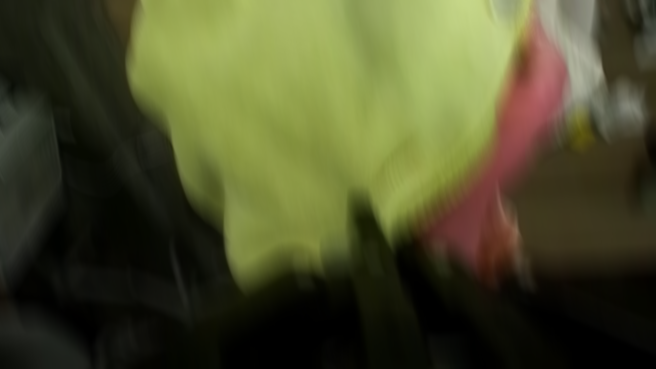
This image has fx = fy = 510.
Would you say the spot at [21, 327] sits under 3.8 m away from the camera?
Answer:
yes
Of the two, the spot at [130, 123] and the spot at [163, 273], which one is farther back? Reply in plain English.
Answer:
The spot at [163, 273] is farther.
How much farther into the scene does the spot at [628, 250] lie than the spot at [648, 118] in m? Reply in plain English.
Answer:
Estimated 0.23 m.
